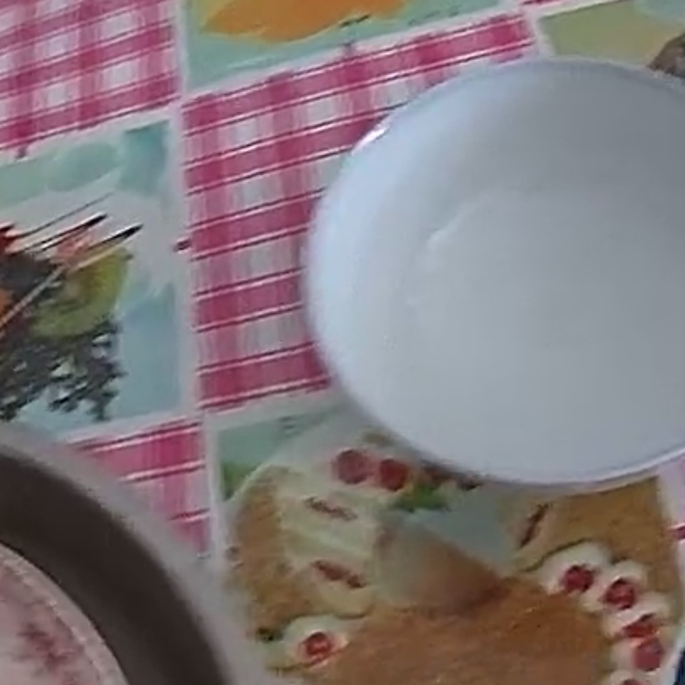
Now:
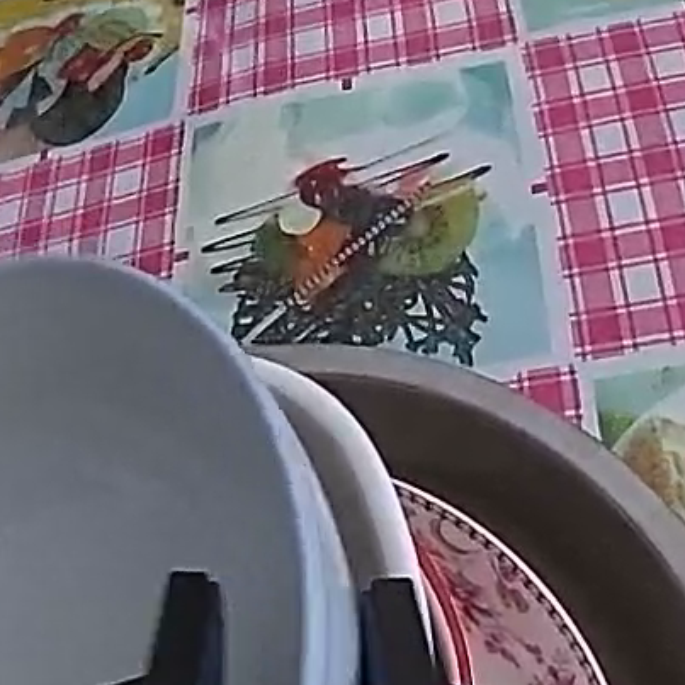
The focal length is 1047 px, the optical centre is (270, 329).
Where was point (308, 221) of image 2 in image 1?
out of view
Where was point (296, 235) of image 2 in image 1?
out of view
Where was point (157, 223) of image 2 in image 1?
out of view
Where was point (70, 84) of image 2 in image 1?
out of view
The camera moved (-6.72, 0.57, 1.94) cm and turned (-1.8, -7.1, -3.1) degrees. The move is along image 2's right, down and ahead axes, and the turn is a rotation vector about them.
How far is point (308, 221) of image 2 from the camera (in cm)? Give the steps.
Same point in image 1: out of view, so can't triangulate
Depth by eye ≈ 33.4 cm
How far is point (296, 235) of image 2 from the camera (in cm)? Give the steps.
Same point in image 1: out of view, so can't triangulate
Depth by eye ≈ 33.3 cm
